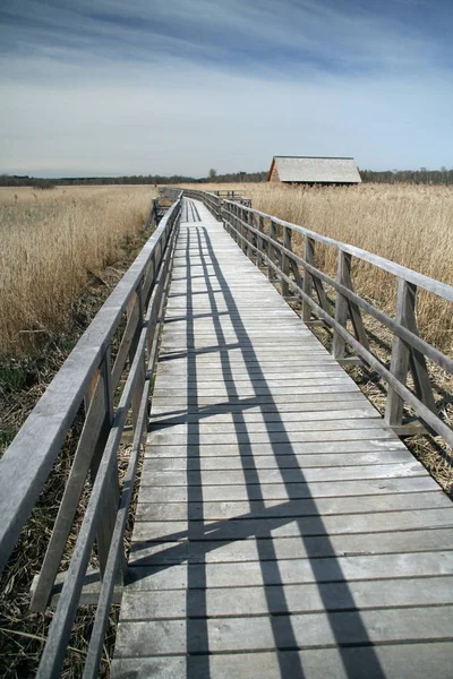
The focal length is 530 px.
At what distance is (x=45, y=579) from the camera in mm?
1942

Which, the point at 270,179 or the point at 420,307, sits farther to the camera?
the point at 270,179

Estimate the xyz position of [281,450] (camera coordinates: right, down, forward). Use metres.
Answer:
(0.33, 0.68, 3.19)

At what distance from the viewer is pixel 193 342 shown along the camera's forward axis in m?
5.42

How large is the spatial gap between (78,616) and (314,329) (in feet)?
15.2

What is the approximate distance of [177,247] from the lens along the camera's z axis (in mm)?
13203

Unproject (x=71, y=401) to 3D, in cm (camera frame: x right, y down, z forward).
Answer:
(-40, 16, 138)

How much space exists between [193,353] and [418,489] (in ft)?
8.90

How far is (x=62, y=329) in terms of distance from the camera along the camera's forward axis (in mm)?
6145

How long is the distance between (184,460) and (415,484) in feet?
4.25

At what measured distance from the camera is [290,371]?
179 inches

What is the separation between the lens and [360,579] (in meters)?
2.16

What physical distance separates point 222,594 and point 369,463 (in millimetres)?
1302

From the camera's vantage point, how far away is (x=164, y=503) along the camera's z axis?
8.85 feet

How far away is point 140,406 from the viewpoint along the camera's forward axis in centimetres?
312

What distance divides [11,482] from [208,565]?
1.48m

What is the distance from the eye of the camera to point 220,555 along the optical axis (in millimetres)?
2314

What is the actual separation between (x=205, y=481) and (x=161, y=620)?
940 mm

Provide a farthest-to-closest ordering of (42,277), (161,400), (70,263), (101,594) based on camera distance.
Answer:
1. (70,263)
2. (42,277)
3. (161,400)
4. (101,594)

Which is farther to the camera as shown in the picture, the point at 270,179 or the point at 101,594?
the point at 270,179

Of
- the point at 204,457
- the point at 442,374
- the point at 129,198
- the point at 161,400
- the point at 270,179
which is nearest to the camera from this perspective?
the point at 204,457

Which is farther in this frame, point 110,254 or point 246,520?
point 110,254

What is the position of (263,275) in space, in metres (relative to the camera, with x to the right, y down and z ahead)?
(0.64, -1.12, 9.18)
